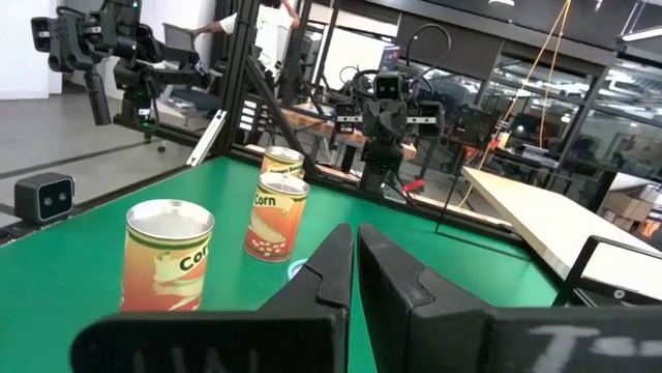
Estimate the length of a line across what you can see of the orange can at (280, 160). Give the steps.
Physical size ≈ 5.9 cm
Edge pixels: (264, 159), (302, 163)
Apparent size = √((302 − 264)² + (163 − 159)²) = 38 px
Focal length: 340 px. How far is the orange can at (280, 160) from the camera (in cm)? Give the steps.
Distance from the camera = focal length × physical size ÷ apparent size = 340 × 5.9 ÷ 38 = 52.8 cm
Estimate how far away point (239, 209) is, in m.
0.560
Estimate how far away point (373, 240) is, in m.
0.092
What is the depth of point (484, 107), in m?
1.552
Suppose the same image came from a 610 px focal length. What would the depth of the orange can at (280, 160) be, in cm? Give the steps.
Distance from the camera = focal length × physical size ÷ apparent size = 610 × 5.9 ÷ 38 = 94.7 cm
